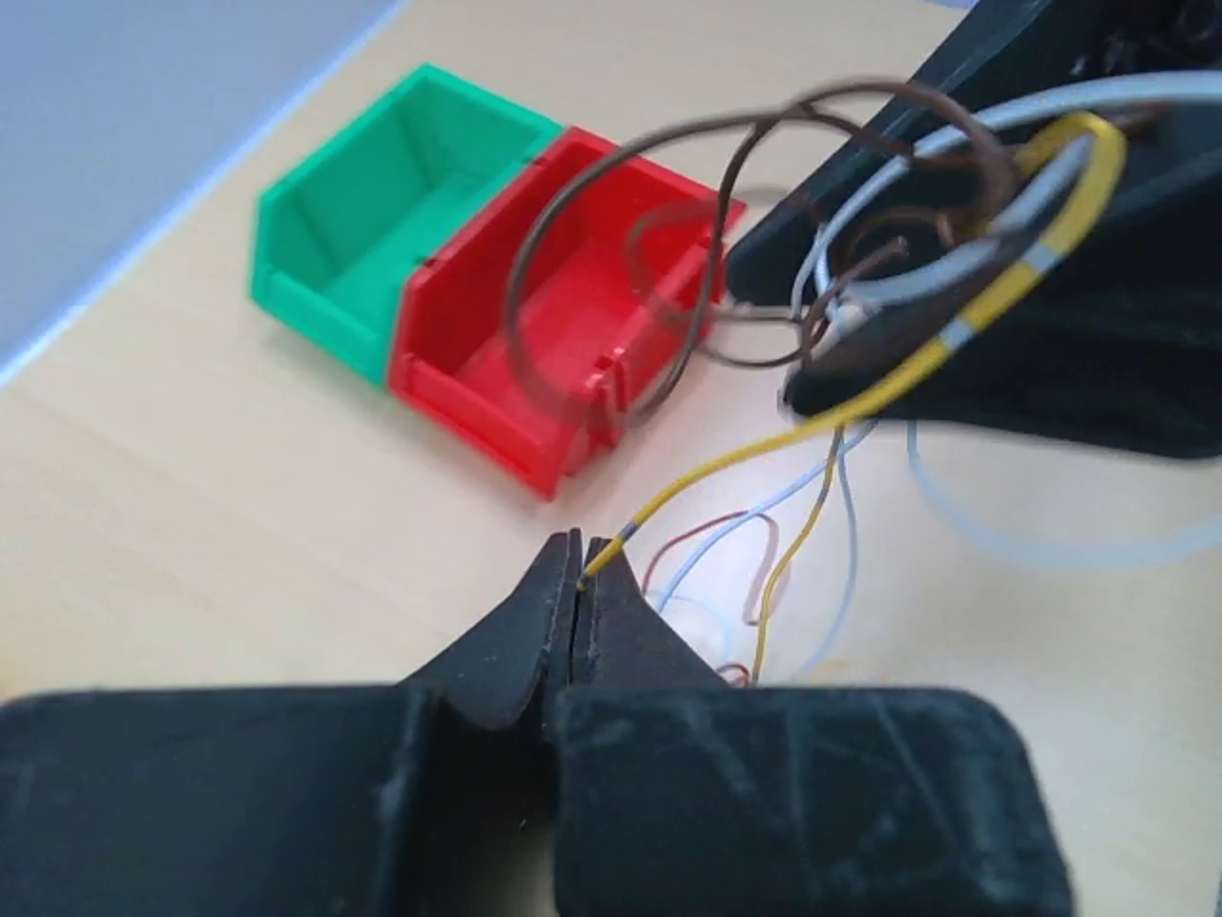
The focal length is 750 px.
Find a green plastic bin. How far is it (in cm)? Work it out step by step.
Location: (379, 199)
Edge pixels: (294, 329), (467, 83)
Size in the image = sqrt((467 - 294)**2 + (329 - 83)**2) = 301 px
Physical size ~ 18.3 cm
Depth = focal length * physical size / size in the image = 750 * 18.3 / 301 = 45.6 cm
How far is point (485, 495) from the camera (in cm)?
41.1
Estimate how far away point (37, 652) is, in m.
0.390
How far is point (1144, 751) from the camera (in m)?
0.322
